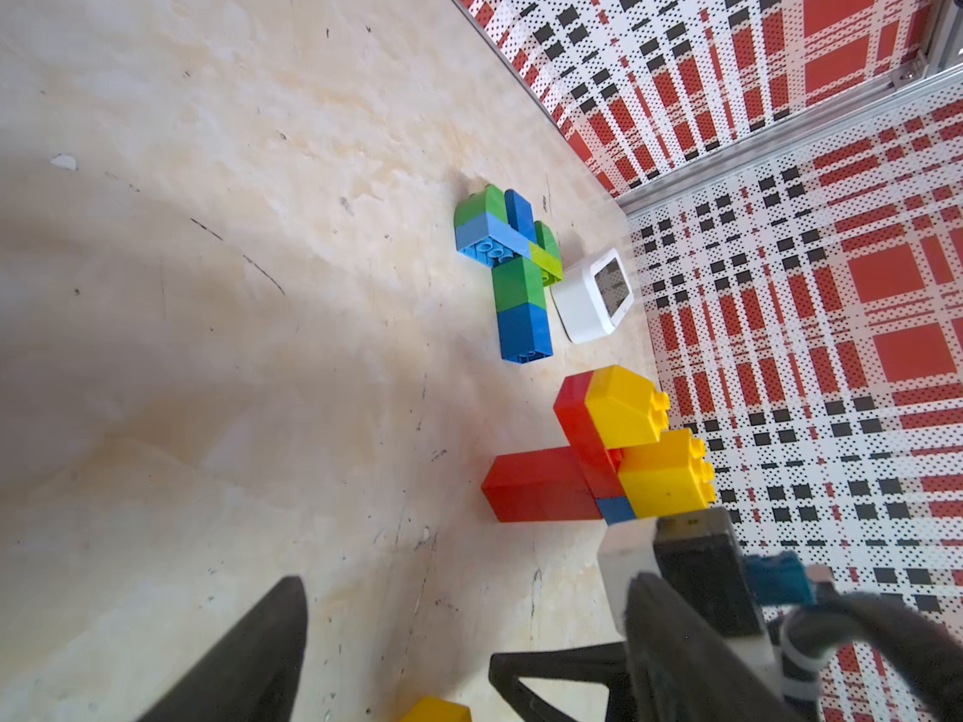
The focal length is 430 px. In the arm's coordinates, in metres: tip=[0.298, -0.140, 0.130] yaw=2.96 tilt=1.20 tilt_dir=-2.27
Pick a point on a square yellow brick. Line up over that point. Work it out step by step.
Square yellow brick: pixel (624, 404)
Spot straight below the gripper: (214, 595)
Offset right in the image ≈ 0.133 m
Offset up in the image ≈ 0.081 m
Image right, in the arm's axes = (cos(yaw), sin(yaw)) = (cos(2.96), sin(2.96)) = (-0.984, 0.181)
Image up, in the arm's axes = (-sin(yaw), cos(yaw)) = (-0.181, -0.984)
Move = offset right × image right + offset up × image up = 0.133 × (-0.984, 0.181) + 0.081 × (-0.181, -0.984) = (-0.146, -0.056) m
New position = tip + move = (0.298, -0.140) + (-0.146, -0.056) = (0.152, -0.196) m
Length of the move = √((-0.146)² + (-0.056)²) = 0.156 m
Lined up already (within 0.02 m)? 0.156 ≥ 0.02, so no
